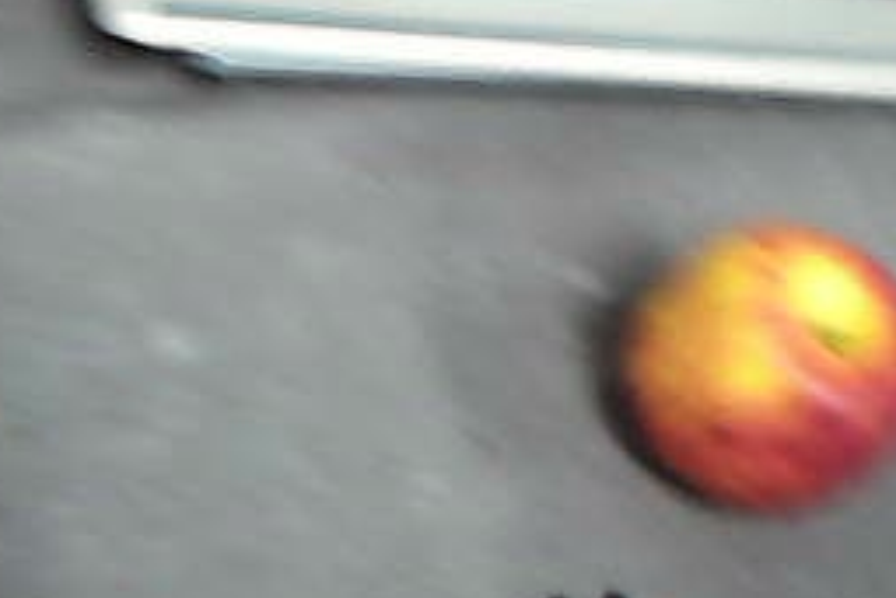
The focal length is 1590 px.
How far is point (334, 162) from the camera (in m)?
0.440
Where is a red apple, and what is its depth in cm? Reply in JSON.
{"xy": [775, 368], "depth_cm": 39.0}
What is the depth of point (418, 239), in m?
0.438
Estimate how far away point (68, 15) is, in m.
0.427
